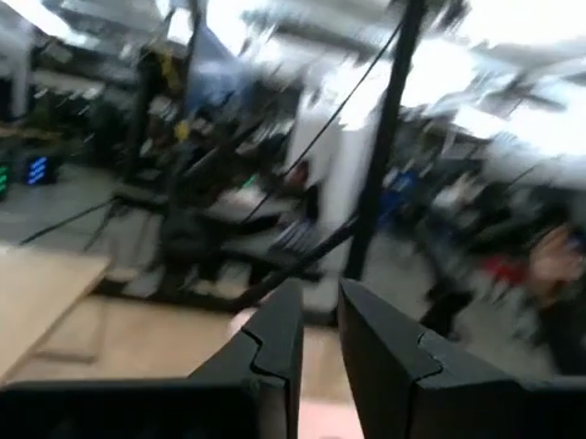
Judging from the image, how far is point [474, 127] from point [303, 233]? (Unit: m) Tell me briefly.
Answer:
3.03 metres
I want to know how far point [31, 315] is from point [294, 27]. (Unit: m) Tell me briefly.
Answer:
3.40 metres
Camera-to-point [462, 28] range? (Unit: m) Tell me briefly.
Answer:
Its depth is about 3.26 metres.
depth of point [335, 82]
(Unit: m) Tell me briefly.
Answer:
3.39 metres, roughly.
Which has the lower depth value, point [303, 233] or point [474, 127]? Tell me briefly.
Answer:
Point [303, 233] is in front.
